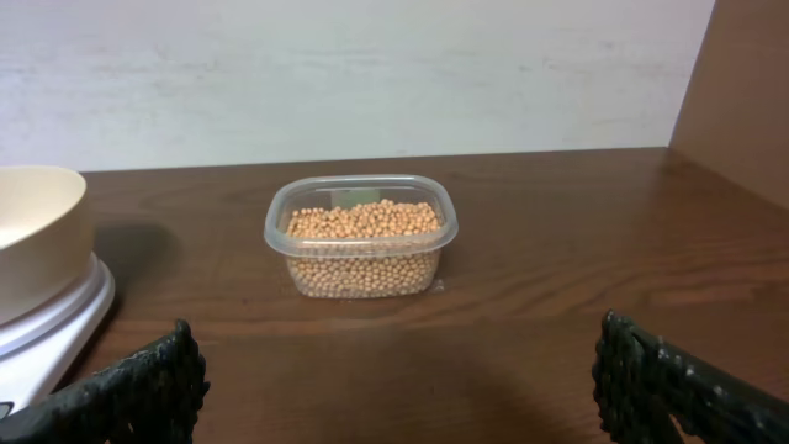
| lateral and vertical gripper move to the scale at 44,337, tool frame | left: 10 in, down: 5 in |
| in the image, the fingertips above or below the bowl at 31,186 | below |
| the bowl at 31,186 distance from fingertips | 16 in |
